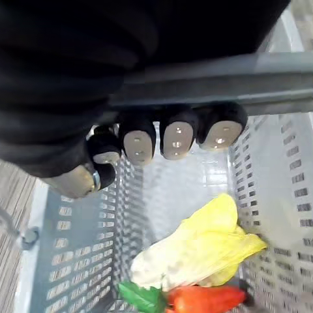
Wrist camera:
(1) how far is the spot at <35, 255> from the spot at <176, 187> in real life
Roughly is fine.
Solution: 26 centimeters
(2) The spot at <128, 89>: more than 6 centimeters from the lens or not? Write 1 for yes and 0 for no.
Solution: 1
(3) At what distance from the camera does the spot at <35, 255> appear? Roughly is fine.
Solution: 16 centimeters
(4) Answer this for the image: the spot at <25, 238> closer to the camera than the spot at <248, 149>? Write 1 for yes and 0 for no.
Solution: 1
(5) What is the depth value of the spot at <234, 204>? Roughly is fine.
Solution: 31 centimeters
